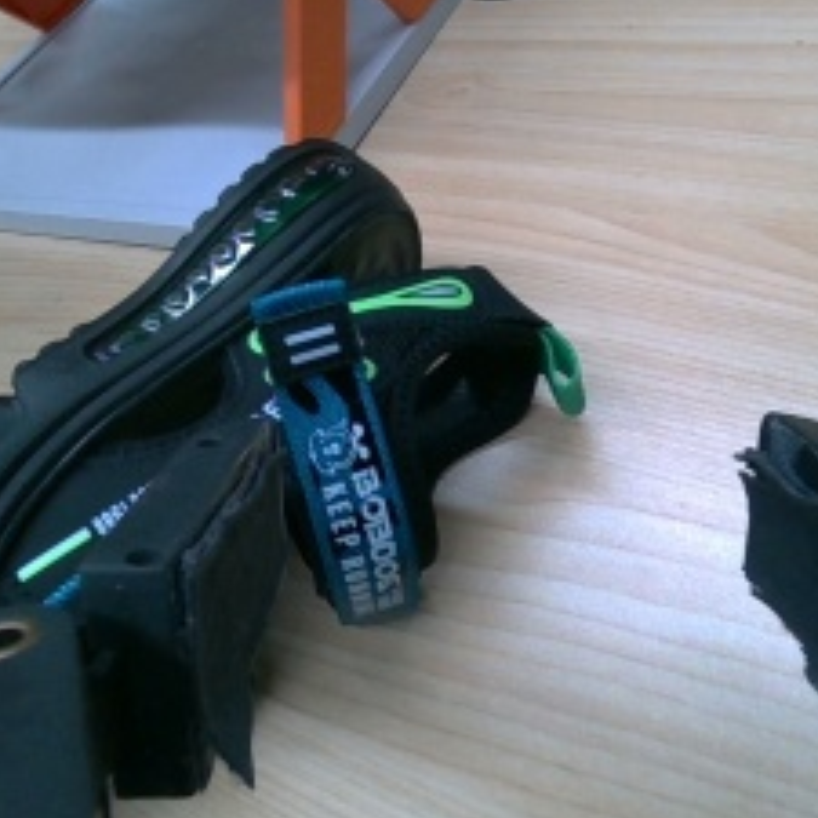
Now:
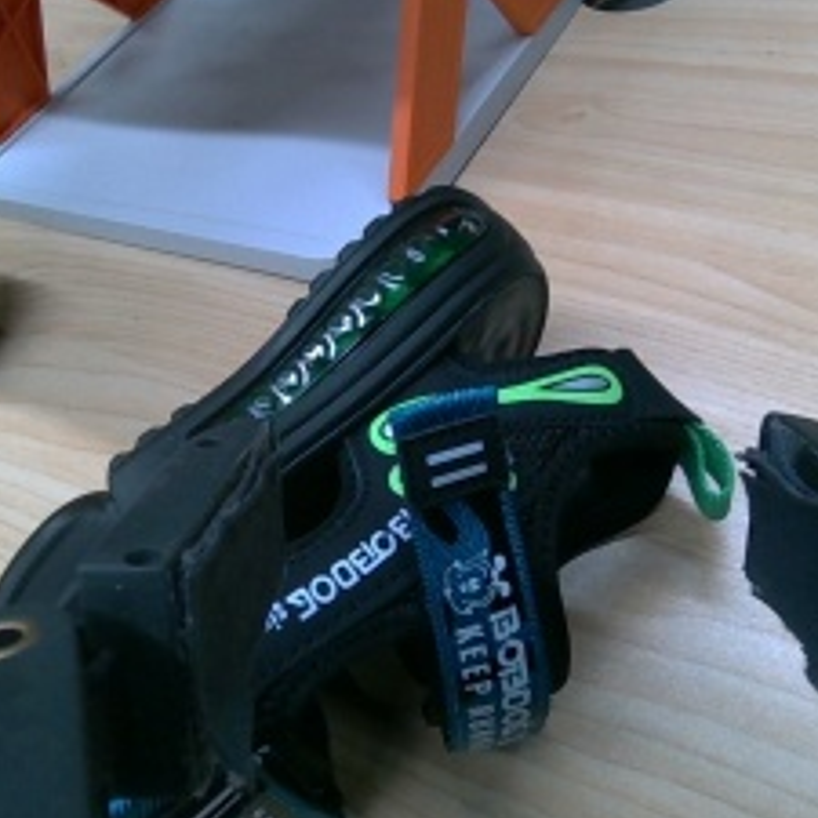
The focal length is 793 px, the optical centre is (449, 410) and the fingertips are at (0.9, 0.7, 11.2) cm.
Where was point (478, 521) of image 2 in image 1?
[336, 395]
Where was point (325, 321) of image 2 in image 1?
[208, 251]
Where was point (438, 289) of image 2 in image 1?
[308, 220]
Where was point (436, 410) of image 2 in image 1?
[290, 299]
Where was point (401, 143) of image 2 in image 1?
[293, 120]
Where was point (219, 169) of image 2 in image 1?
[132, 160]
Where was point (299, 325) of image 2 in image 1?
[185, 255]
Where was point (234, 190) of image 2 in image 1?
[146, 178]
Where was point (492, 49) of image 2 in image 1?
[381, 36]
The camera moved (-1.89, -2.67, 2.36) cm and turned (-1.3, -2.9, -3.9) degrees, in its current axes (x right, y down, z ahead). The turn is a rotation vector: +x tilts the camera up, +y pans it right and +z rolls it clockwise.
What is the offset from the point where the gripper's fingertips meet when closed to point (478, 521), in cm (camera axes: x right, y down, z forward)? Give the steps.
Match in image 1: (336, 395)
Lens distortion: small
Corrected for the turn = (336, 395) rotated by (1.3, 2.9, 3.9) degrees = (378, 371)
Shift in y = 371 - 521 = -150 px
Pixels from centre = 371 - 410 = -39 px
Depth = (focal length × move down - pixels from centre × move ahead) / shift = (793 × (-2.67) - (-39) × 2.36) / (-150) = (-2117.31 - (-92.04)) / (-150) = -2025.27 / (-150) = 13.5 cm
Right of the camera = (x - centre x) × depth / focal length = (478 - 449) × 13.5 / 793 = 0.5 cm
Down from the camera = (y - centre y) × depth / focal length = (521 - 410) × 13.5 / 793 = 1.9 cm
Offset = (right, down, depth) - fingertips = (0.5, 1.9, 13.5) - (0.9, 0.7, 11.2) = (-0.4, 1.2, 2.3) cm
Would the fingertips close on that exact spot? no
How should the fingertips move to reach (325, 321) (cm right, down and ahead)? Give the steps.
Match in image 1: (208, 251)
Lens distortion: small
Corrected for the turn = (208, 251) rotated by (1.3, 2.9, 3.9) degrees = (262, 220)
Shift in y = 220 - 321 = -101 px
Pixels from centre = 220 - 410 = -190 px
Depth = (focal length × move down - pixels from centre × move ahead) / shift = (793 × (-2.67) - (-190) × 2.36) / (-101) = (-2117.31 - (-448.4)) / (-101) = -1668.91 / (-101) = 16.5 cm
Right of the camera = (x - centre x) × depth / focal length = (325 - 449) × 16.5 / 793 = -2.6 cm
Down from the camera = (y - centre y) × depth / focal length = (321 - 410) × 16.5 / 793 = -1.9 cm
Offset = (right, down, depth) - fingertips = (-2.6, -1.9, 16.5) - (0.9, 0.7, 11.2) = (-3.5, -2.6, 5.3) cm
Would the fingertips close on that exact spot? no
